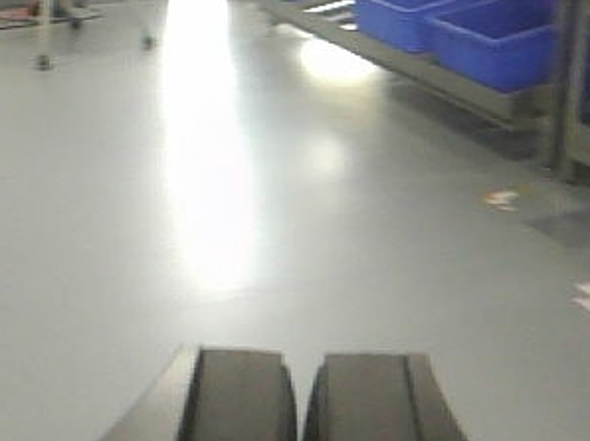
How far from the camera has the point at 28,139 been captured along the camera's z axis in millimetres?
3016

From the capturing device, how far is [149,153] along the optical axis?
2.907m

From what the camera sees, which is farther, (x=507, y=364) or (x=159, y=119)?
(x=159, y=119)

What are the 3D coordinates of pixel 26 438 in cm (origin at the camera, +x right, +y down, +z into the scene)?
(-43.9, 35.6, 161.6)

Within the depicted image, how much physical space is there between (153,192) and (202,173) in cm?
19.8

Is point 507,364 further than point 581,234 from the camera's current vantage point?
No

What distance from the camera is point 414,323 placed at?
1943mm

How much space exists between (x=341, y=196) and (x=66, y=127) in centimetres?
104.1

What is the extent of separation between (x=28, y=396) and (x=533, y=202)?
4.509 ft

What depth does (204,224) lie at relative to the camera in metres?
2.417

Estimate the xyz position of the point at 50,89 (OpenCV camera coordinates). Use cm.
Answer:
(-87.9, -46.9, 349.9)

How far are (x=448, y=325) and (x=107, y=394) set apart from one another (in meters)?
0.665

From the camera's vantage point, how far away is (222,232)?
2.378 m

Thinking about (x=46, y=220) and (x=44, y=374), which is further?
(x=46, y=220)

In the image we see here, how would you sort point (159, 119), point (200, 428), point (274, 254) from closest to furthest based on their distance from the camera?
point (200, 428), point (274, 254), point (159, 119)

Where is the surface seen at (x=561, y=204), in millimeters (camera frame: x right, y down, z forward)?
(669, -40, 2493)

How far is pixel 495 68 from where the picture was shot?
110.22 inches

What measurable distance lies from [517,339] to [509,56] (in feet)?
3.795

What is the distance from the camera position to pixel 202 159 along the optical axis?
287.1 centimetres

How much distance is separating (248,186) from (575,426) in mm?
1271

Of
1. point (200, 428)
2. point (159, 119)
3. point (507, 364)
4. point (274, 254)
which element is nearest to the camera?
point (200, 428)

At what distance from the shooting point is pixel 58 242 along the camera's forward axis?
2.329 meters

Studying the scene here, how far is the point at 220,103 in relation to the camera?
3368mm
